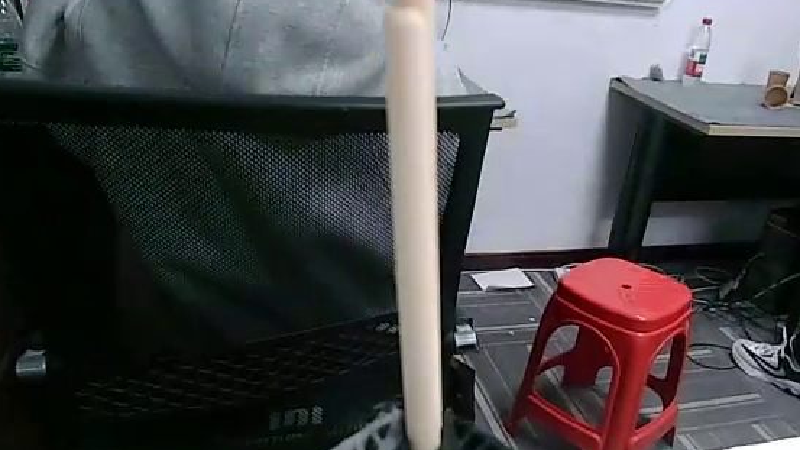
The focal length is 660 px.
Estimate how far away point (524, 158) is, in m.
2.317
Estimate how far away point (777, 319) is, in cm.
229.2
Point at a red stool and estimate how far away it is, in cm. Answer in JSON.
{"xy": [614, 300], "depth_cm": 142.0}
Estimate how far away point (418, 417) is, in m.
0.122
